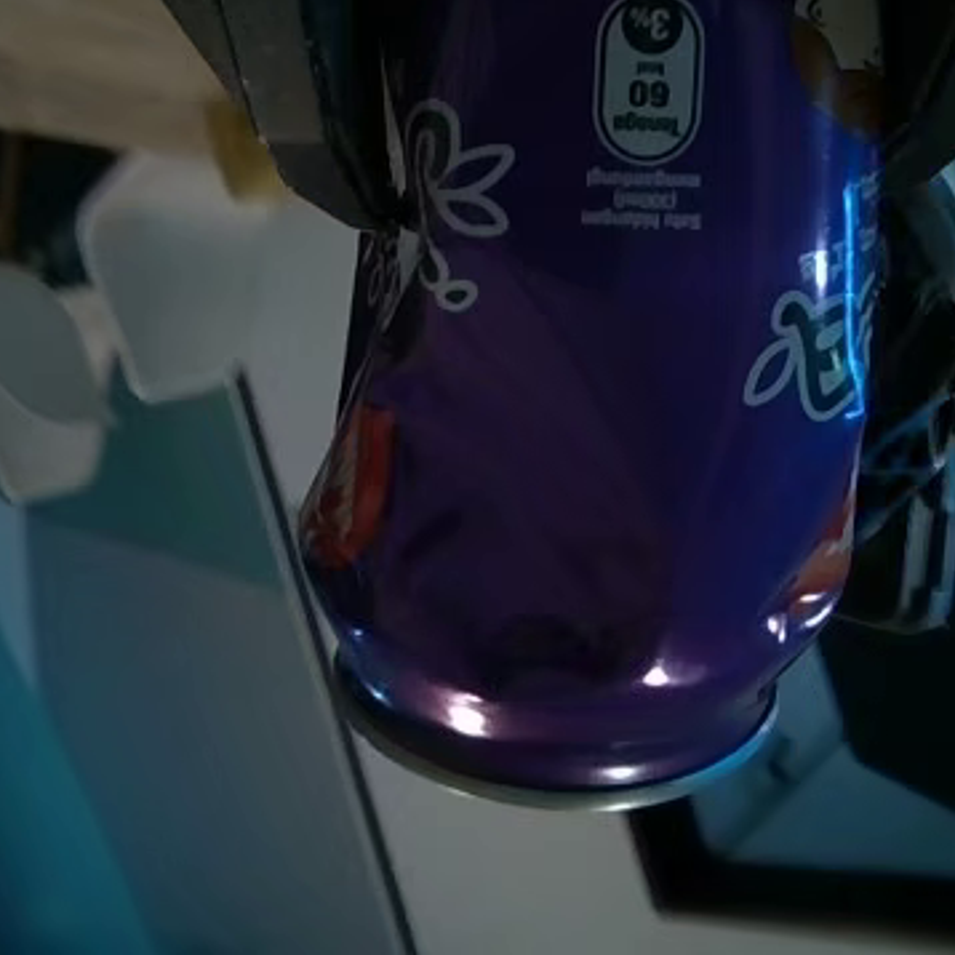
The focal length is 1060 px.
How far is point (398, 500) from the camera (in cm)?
8.5
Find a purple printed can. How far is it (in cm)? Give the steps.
Location: (574, 521)
Endpoints: (416, 221), (874, 253)
Apparent size = sqrt((874 - 416)^2 + (253 - 221)^2) = 459 px
Physical size: about 3.7 cm
Distance from the camera = focal length * physical size / apparent size = 1060 * 3.7 / 459 = 8.5 cm
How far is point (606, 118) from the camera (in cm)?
7.4
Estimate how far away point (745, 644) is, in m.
0.09
